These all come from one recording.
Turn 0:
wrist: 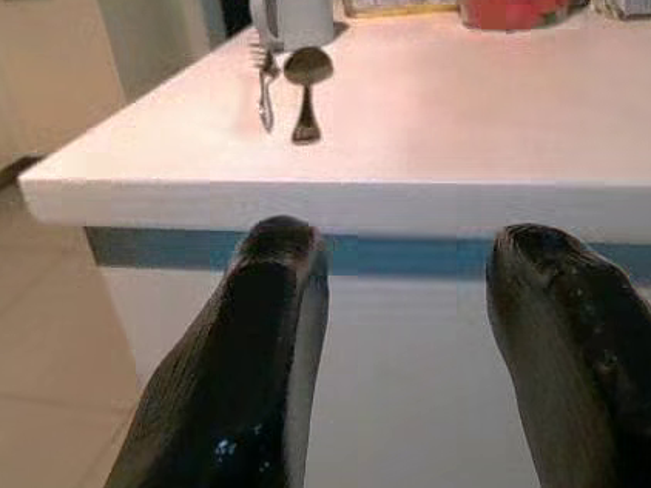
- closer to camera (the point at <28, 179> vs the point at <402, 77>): The point at <28, 179>
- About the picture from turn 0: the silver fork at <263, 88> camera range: 49.1 centimetres
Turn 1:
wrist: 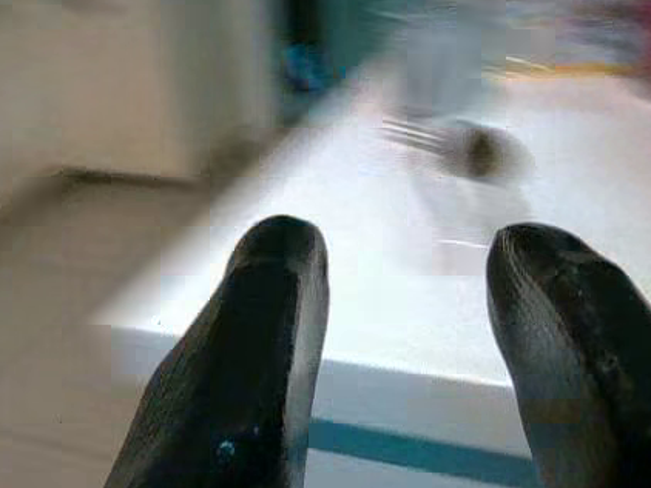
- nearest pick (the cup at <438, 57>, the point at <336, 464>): The point at <336, 464>
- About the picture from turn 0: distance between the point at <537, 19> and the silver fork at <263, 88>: 27.0 centimetres
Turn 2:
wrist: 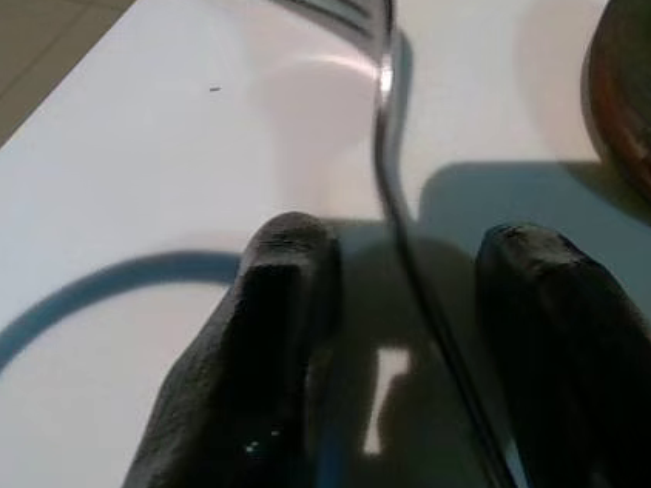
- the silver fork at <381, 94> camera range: 13.1 centimetres
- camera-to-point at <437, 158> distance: 12.1 centimetres
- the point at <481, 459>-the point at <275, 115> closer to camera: The point at <481, 459>
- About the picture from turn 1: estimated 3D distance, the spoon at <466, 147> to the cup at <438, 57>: 8.8 centimetres
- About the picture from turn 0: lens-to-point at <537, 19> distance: 55.9 centimetres
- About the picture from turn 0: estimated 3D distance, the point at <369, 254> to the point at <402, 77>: 18.0 centimetres
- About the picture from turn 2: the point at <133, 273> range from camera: 11.4 centimetres
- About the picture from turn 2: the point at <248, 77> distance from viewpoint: 13.9 centimetres
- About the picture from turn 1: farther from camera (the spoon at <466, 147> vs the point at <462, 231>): The spoon at <466, 147>
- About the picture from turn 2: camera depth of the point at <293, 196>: 11.8 centimetres
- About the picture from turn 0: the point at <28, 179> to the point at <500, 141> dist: 28.9 centimetres
